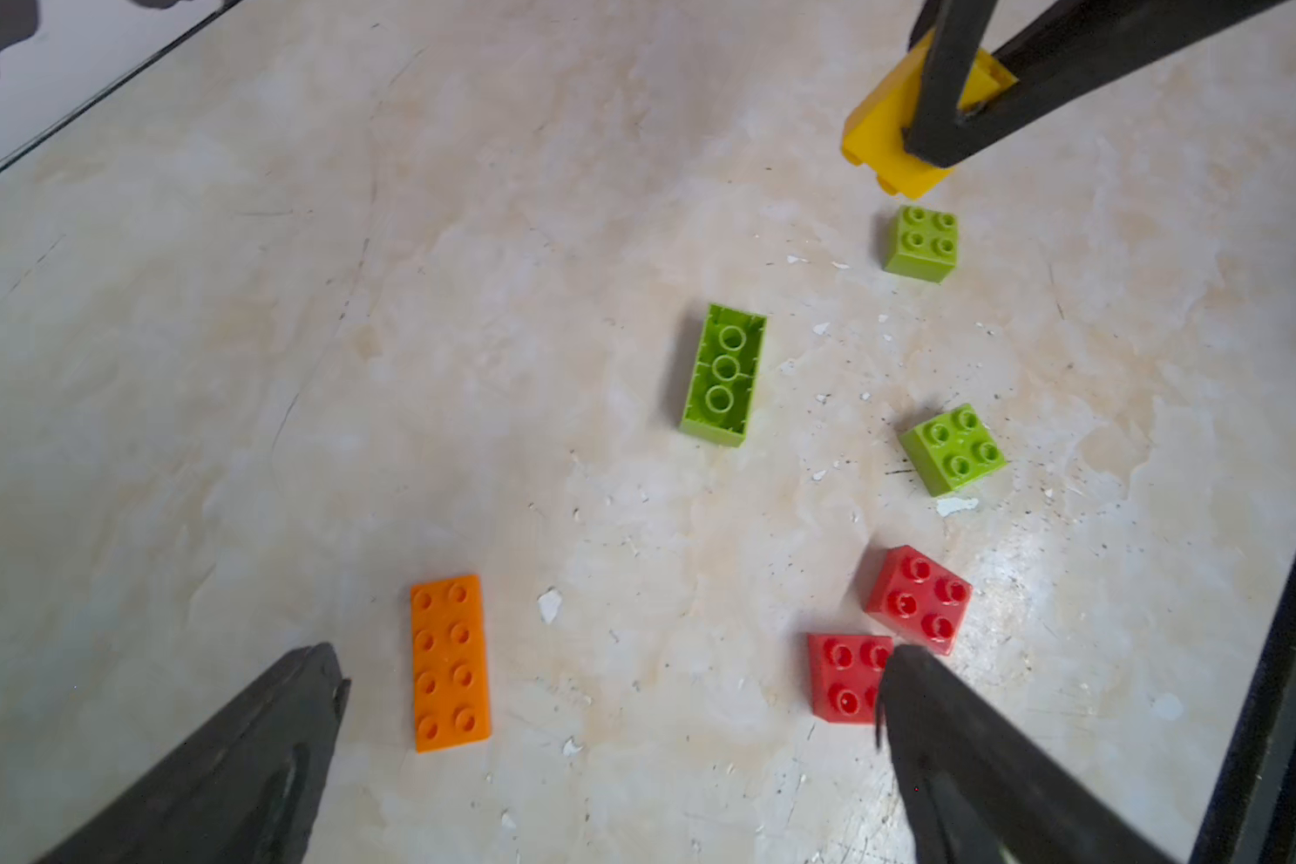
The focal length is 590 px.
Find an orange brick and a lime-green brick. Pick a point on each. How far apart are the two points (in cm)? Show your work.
Orange brick: pixel (450, 642), depth: about 26.3 cm
Lime-green brick: pixel (729, 348), depth: about 31.1 cm
Gap across the image: about 18.4 cm
Depth gap = 31.1 - 26.3 = 4.8 cm
Distance = sqrt(gap across the image^2 + depth gap^2) = sqrt(18.4^2 + 4.8^2) = 19.0 cm
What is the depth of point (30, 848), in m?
0.247
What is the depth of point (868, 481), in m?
0.296
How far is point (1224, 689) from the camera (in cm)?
25.8
